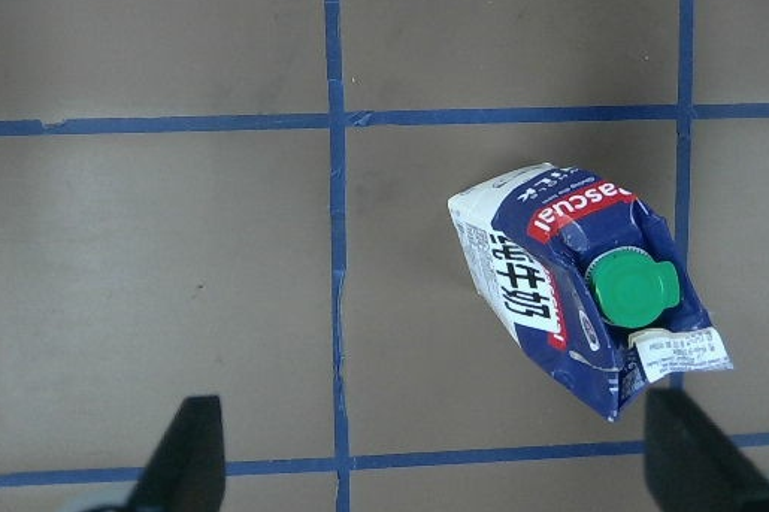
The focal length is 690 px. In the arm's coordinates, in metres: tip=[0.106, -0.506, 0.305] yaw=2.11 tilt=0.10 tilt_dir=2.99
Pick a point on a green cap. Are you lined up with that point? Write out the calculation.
Green cap: at (635, 287)
Spot straight below the gripper: (367, 227)
Error right in the picture ≈ 0.102 m
Error up in the picture ≈ -0.003 m
Picture right, in the arm's axes = (cos(yaw), sin(yaw)) = (cos(2.11), sin(2.11)) = (-0.513, 0.858)
Picture up, in the arm's axes = (-sin(yaw), cos(yaw)) = (-0.858, -0.513)
Move = error right × picture right + error up × picture up = 0.102 × (-0.513, 0.858) + (-0.003) × (-0.858, -0.513) = (-0.050, 0.089) m
New position = tip + move = (0.106, -0.506) + (-0.050, 0.089) = (0.056, -0.417) m
Distance to move = √((-0.050)² + 0.089²) = 0.102 m
Lined up (within 0.02 m)? 0.102 ≥ 0.02, so no
